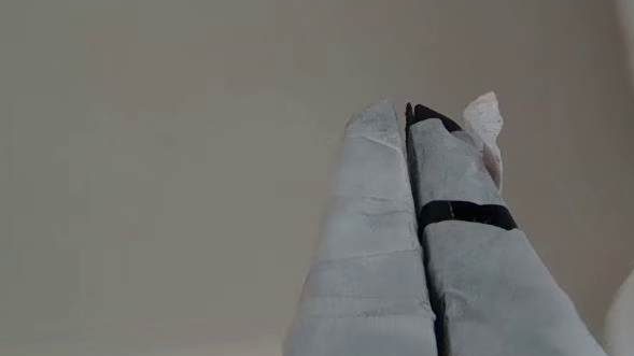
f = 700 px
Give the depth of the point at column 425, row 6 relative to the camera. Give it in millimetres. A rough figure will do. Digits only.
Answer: 345
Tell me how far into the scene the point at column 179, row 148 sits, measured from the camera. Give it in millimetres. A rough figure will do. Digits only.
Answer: 311
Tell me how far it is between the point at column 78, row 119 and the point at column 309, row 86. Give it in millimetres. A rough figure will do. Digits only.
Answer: 106
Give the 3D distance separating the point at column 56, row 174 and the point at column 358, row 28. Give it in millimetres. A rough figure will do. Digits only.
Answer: 155
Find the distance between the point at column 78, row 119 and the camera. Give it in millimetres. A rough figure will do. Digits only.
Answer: 315
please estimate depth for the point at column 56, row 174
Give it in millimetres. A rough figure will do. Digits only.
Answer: 304
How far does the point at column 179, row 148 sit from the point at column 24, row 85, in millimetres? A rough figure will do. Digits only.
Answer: 78
